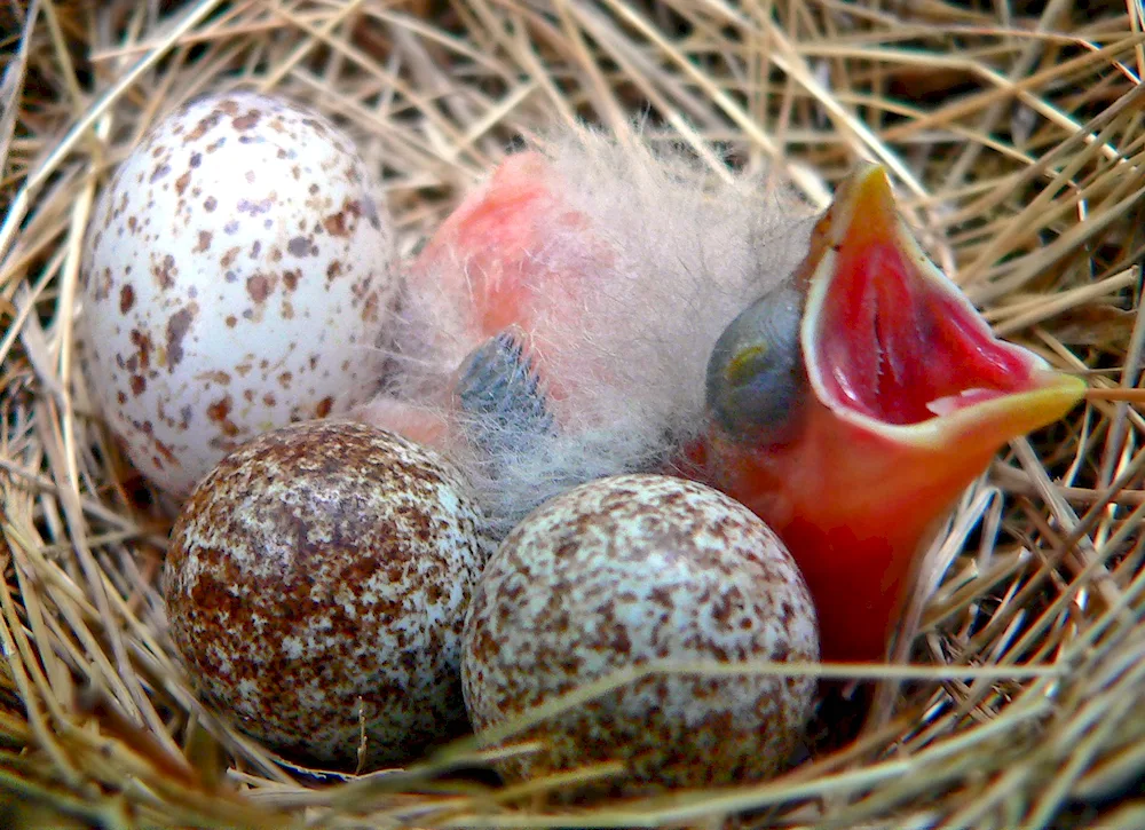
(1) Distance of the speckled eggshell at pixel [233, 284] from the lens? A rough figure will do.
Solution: 69 millimeters
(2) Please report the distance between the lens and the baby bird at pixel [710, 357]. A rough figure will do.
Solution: 66 millimeters
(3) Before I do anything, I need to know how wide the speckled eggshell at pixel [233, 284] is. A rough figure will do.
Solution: 15 millimeters
